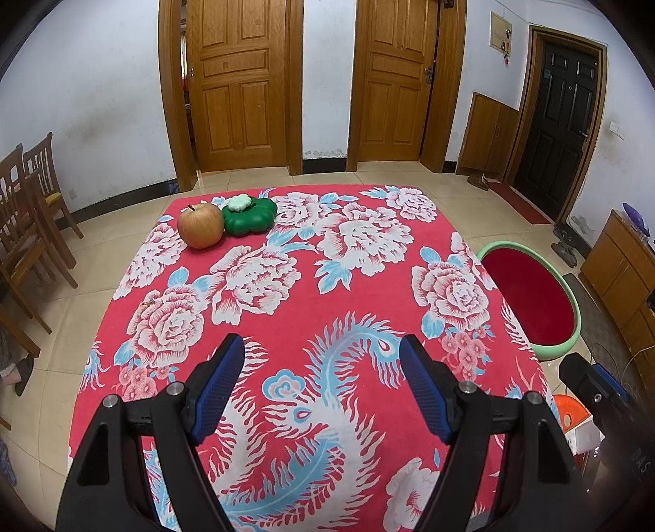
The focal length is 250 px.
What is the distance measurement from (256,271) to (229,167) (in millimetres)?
1987

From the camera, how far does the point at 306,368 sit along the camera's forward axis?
0.730 feet

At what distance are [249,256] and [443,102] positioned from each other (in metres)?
2.310

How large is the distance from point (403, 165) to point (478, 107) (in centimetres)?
99.9

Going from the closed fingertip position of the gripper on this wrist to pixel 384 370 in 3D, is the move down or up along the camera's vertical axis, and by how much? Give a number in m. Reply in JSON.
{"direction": "down", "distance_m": 0.061}

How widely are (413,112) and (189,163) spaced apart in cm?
201.7

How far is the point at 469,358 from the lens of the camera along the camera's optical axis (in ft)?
0.742

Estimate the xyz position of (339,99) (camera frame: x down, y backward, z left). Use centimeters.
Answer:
(-123.0, -150.7, -11.1)

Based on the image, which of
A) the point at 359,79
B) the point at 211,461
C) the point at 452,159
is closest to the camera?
the point at 211,461

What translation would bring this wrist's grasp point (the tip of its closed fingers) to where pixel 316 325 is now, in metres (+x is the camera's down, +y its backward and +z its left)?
(0.023, -0.129, 0.008)

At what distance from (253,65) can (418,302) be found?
6.579 feet

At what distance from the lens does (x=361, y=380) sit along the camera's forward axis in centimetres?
21.5

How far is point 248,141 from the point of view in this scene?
1.801m

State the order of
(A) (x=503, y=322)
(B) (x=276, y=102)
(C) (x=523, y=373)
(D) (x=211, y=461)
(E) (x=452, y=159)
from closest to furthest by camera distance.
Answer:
(D) (x=211, y=461) < (C) (x=523, y=373) < (A) (x=503, y=322) < (B) (x=276, y=102) < (E) (x=452, y=159)

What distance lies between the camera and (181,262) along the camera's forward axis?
323 mm

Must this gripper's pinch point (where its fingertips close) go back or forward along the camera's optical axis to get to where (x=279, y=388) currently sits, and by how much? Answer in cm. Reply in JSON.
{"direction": "forward", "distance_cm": 7.6}

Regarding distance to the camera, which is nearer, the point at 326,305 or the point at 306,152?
the point at 326,305

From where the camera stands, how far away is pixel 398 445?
16.8 centimetres

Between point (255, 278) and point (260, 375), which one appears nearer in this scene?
point (260, 375)

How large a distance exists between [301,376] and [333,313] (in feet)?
0.265

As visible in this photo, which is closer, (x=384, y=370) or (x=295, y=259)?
(x=384, y=370)

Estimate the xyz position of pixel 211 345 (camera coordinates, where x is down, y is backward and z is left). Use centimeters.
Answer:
(7.7, -23.3, 11.6)

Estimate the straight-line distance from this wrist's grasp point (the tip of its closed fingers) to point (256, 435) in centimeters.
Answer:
12.4

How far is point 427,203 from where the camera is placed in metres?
0.470

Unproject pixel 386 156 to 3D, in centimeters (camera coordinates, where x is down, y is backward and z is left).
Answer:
(-108.9, -217.0, -58.7)

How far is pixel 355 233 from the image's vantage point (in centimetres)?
37.9

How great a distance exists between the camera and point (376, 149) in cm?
209.0
